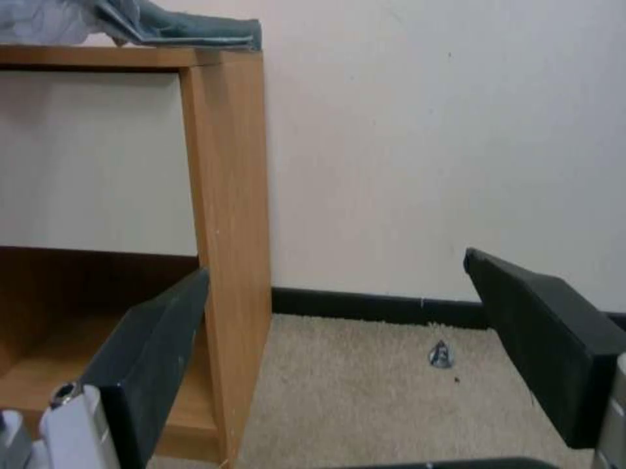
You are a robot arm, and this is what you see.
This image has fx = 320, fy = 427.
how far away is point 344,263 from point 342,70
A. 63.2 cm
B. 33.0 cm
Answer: B. 33.0 cm
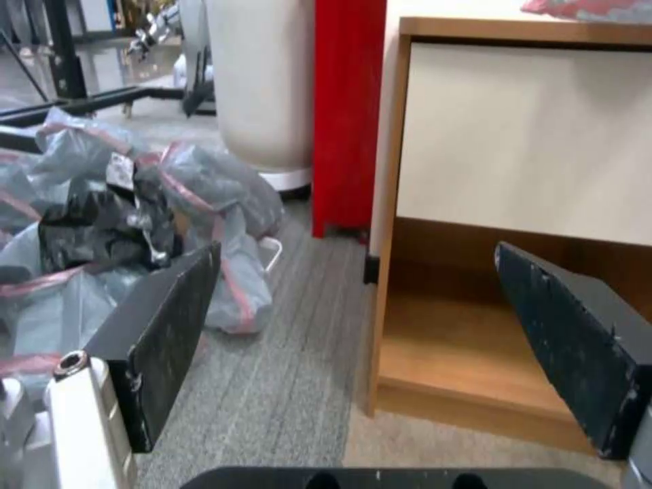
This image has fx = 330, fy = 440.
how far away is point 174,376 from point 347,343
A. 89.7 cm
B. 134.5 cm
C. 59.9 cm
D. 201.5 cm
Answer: C. 59.9 cm
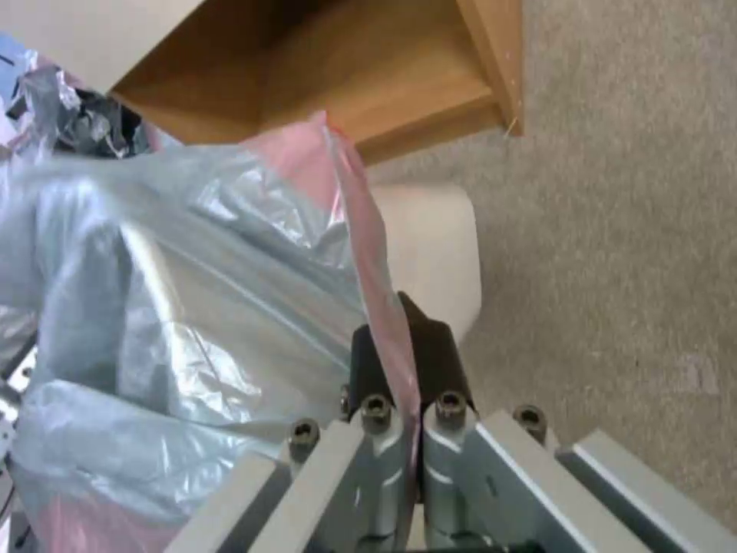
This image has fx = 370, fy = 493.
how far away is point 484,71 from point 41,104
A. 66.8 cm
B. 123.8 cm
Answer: B. 123.8 cm
